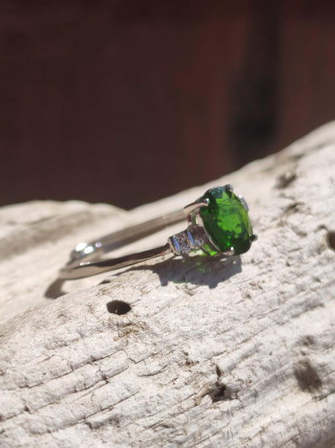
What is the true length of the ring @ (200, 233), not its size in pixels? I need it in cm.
2.2 cm
